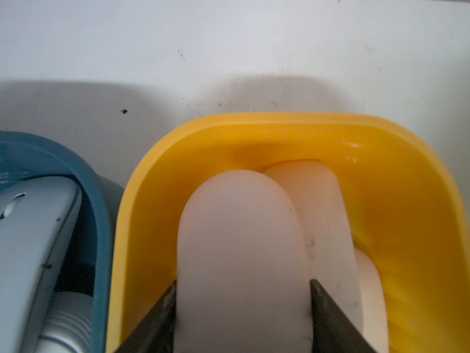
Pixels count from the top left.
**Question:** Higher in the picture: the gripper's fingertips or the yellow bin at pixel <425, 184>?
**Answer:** the yellow bin at pixel <425, 184>

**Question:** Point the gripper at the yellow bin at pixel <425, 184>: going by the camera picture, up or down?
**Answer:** up

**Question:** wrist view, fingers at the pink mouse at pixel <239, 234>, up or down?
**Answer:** up

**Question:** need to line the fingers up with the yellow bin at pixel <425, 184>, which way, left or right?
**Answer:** right

